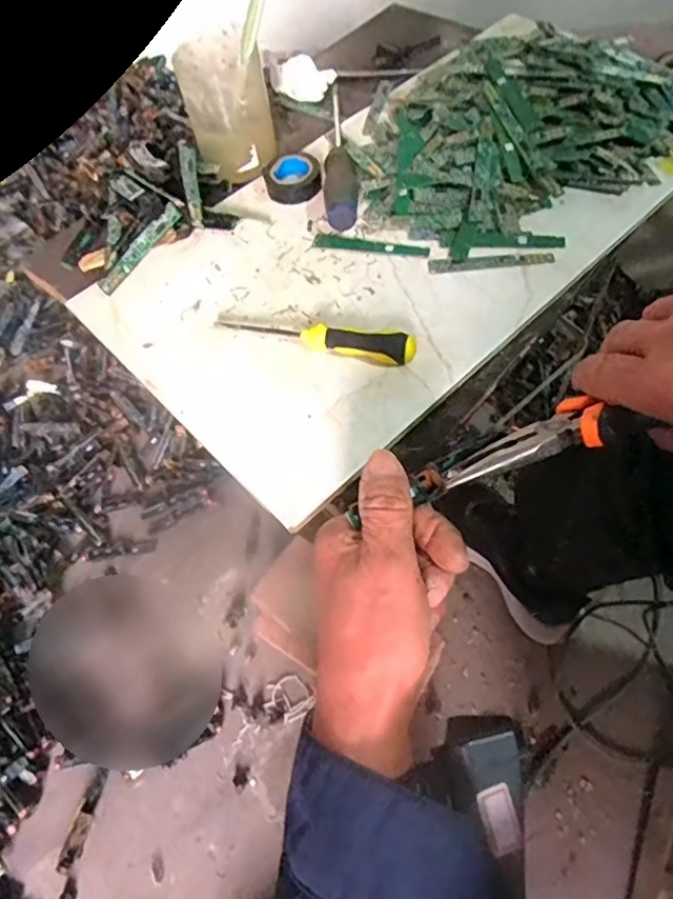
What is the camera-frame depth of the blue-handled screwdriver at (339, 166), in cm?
55.0
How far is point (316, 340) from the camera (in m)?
0.430
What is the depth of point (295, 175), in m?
0.529
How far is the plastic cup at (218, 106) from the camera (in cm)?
54.2
